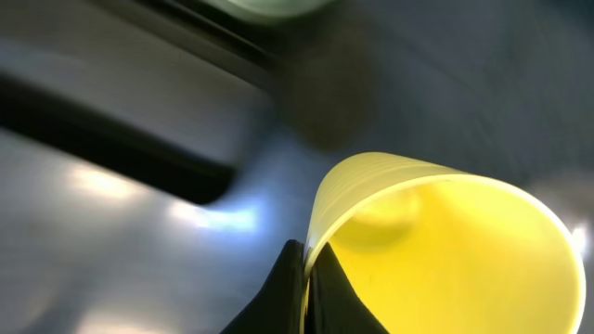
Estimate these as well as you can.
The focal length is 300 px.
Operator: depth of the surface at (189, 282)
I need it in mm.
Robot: 240
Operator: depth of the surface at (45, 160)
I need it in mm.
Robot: 200
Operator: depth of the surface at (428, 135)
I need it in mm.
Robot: 267
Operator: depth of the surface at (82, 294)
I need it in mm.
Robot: 222
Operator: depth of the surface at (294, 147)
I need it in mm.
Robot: 238
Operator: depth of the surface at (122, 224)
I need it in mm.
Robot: 219
